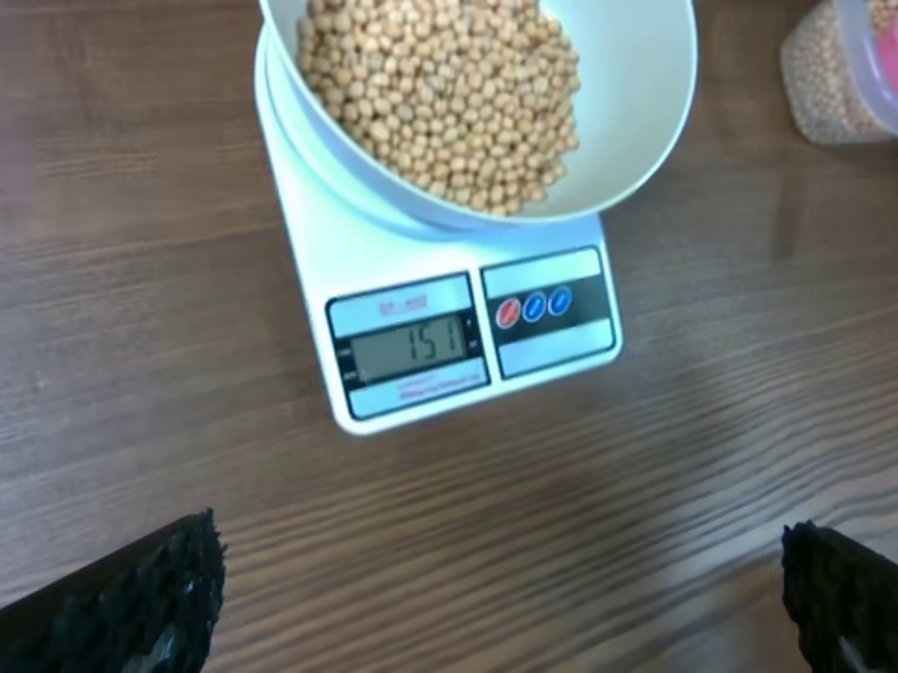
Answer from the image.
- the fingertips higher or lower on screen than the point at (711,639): higher
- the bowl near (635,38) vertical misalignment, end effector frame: up 74 millimeters
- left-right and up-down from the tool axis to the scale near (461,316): left 27 millimeters and down 45 millimeters
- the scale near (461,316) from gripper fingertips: 197 millimeters
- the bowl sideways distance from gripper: right 52 millimeters
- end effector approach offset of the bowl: 229 millimeters
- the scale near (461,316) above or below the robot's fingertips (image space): above
